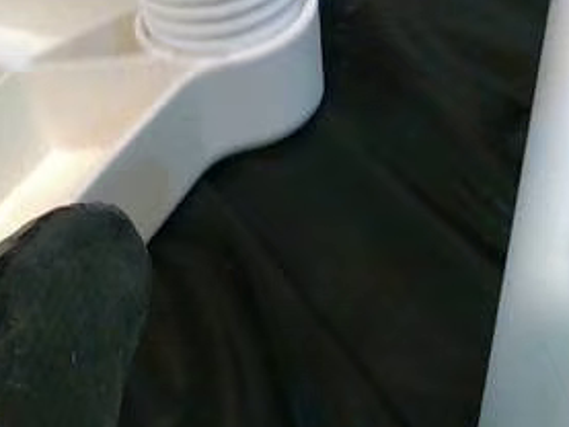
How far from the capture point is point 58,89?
0.195m

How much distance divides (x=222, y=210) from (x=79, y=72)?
0.159ft

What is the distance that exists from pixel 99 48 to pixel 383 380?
12.0 centimetres

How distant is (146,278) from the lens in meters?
0.104

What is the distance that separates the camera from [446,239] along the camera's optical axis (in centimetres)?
19.2

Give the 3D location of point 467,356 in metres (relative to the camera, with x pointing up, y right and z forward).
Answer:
(-0.027, 0.035, 0.165)

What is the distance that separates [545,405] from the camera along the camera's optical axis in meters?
0.131

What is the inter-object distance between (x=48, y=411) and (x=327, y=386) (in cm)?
9.7

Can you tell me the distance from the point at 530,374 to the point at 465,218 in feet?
0.216

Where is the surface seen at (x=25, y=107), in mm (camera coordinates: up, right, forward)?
(25, -62, 197)

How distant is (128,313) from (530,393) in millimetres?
70

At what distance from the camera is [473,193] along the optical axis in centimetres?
20.1

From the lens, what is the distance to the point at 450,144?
0.704 feet

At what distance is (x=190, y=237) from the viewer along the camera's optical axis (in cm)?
20.2

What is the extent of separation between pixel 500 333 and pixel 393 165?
0.077m

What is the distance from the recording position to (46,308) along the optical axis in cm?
7.7

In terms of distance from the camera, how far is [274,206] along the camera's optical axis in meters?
0.208

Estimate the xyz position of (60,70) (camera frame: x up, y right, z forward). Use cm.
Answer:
(3.4, -5.3, 19.4)
